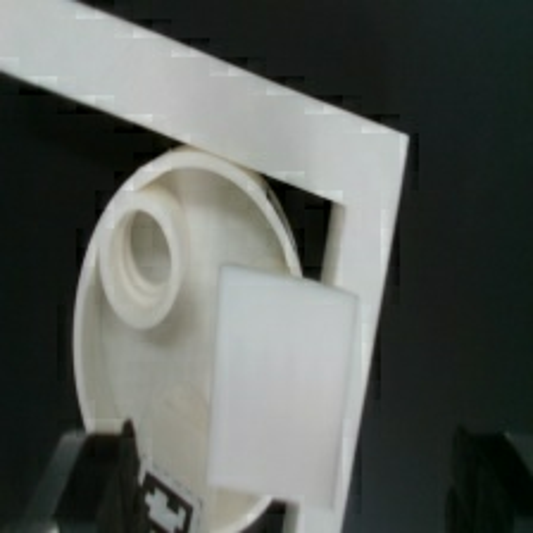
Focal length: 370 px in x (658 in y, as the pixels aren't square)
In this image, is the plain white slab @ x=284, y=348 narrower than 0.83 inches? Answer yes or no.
no
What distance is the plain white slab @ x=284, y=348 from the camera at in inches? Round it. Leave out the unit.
4
